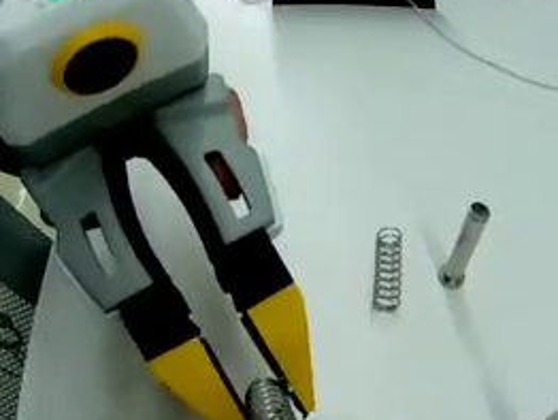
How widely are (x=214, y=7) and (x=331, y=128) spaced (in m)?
0.32

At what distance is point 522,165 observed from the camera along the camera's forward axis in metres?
0.32

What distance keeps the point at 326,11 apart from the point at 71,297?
1.528ft

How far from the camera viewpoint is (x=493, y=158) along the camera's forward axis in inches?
12.98

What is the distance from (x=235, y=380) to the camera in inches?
8.36

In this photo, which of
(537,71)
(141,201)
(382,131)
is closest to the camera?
(141,201)

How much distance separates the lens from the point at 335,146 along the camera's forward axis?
341 mm

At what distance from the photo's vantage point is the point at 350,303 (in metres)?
0.24

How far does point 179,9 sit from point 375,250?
0.633 ft

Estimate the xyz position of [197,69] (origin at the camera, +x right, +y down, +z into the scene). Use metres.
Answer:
(-0.028, -0.049, 0.148)

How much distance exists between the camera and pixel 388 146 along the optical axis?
13.35 inches

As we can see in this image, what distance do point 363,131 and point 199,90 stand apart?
0.21m

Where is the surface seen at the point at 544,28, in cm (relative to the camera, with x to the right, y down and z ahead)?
(39.0, -27.0, 54.0)

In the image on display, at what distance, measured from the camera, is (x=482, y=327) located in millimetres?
228

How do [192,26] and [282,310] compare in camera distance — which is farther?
[282,310]

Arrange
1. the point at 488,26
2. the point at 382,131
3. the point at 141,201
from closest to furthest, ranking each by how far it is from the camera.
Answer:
1. the point at 141,201
2. the point at 382,131
3. the point at 488,26

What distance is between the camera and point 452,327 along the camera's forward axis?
0.23 metres

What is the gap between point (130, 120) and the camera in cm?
15.5

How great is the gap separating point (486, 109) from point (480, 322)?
9.04 inches

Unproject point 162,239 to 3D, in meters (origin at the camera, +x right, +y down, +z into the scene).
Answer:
(-0.074, 0.019, 0.278)

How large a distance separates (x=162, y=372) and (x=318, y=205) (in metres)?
0.18

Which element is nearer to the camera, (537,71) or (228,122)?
(228,122)

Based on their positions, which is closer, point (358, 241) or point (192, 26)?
point (192, 26)
